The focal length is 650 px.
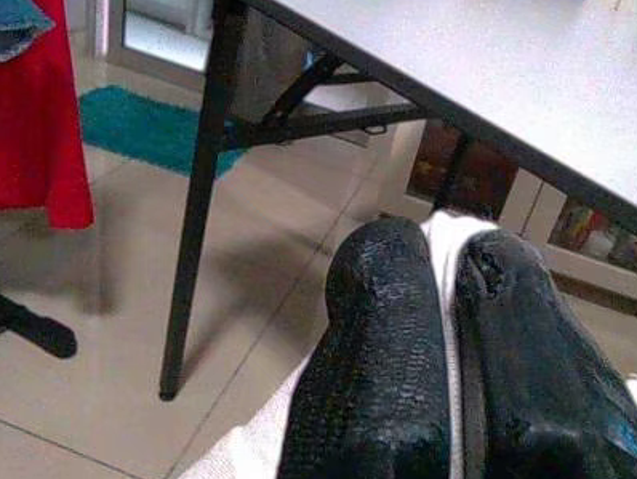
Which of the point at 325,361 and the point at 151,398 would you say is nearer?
the point at 325,361

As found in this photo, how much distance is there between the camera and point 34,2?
77.5 centimetres

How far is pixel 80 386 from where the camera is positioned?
102.8 cm

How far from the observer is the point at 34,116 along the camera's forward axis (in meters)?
0.86

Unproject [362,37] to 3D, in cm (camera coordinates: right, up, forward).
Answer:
(3.9, 17.7, 56.3)

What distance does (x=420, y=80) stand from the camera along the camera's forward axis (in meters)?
0.50

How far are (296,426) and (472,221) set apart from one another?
0.145 ft

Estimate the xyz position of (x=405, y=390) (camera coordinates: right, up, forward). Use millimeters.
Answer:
(8, -14, 62)

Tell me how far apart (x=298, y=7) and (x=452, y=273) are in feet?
1.84

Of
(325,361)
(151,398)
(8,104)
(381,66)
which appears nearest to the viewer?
(325,361)

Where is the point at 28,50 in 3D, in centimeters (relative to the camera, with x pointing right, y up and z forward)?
(-34.7, 22.8, 80.8)

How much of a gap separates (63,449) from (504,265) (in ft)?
3.21

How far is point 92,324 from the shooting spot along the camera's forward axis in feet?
3.71

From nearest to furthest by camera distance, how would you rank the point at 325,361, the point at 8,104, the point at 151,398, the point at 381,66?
the point at 325,361
the point at 381,66
the point at 8,104
the point at 151,398

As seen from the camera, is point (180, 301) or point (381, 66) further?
point (180, 301)

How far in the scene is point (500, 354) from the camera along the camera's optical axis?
65 millimetres

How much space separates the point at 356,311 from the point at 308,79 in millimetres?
751

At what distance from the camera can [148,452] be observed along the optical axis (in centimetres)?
96.3

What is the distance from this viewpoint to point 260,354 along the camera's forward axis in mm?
1142

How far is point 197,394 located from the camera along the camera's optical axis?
1.05 metres

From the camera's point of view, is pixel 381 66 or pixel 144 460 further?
pixel 144 460

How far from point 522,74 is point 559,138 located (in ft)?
0.45

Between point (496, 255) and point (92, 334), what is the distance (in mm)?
1114
